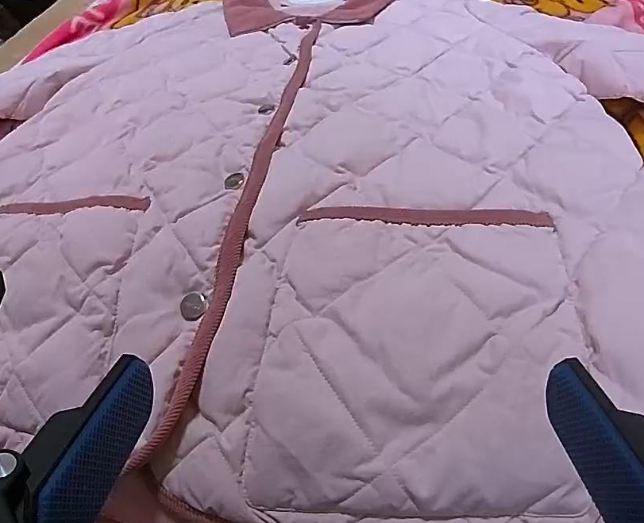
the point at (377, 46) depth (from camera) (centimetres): 44.4
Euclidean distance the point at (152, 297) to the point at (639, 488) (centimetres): 23.8
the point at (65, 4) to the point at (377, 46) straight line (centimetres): 91.3
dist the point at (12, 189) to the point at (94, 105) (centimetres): 13.5
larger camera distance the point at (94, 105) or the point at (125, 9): point at (125, 9)
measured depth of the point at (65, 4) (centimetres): 92.2
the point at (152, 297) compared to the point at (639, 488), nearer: point at (639, 488)
